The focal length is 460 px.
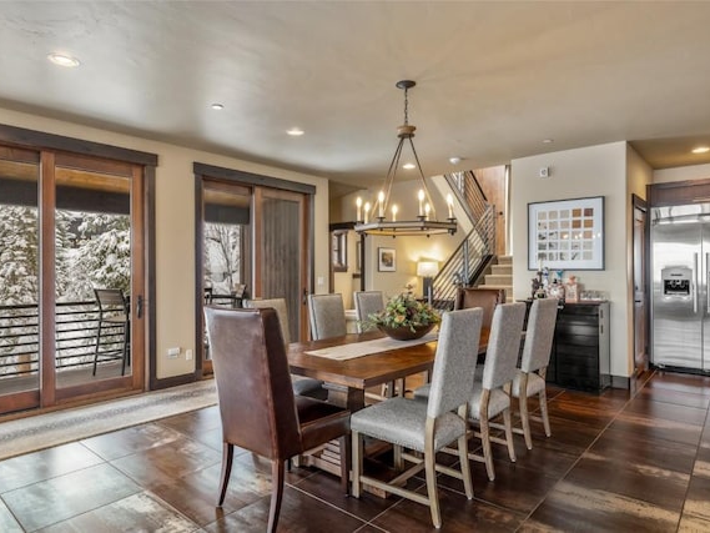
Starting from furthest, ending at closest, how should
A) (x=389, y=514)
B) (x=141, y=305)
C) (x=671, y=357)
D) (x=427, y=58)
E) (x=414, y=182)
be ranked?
(x=414, y=182), (x=671, y=357), (x=141, y=305), (x=427, y=58), (x=389, y=514)

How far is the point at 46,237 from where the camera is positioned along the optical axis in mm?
3999

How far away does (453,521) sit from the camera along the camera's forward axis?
7.52 feet

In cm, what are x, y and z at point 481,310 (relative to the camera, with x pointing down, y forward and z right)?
(23, 247, 67)

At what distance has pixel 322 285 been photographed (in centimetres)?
648

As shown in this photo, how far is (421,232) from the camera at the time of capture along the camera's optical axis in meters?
3.43

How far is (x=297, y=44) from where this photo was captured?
269 centimetres

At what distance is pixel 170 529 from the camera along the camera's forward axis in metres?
2.21

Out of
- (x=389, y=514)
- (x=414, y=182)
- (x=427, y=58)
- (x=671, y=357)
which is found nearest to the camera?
(x=389, y=514)

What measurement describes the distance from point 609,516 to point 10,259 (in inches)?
184

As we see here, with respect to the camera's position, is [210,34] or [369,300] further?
[369,300]

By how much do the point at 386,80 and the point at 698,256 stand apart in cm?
455

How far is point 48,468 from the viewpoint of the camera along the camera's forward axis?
2.88m

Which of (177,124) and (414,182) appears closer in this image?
(177,124)

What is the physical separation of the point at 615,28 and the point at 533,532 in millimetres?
2670

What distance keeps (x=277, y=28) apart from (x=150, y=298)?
318cm

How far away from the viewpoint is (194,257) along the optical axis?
16.6 feet

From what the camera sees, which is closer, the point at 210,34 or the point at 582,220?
the point at 210,34

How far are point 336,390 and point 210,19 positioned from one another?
2233mm

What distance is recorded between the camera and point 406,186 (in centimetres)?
863

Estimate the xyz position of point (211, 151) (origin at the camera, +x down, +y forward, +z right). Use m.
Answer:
(-1.30, 5.15, -1.62)

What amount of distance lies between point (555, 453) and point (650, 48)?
2.64 m

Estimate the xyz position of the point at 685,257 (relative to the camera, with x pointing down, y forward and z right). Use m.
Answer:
(-0.10, 5.52, 3.92)
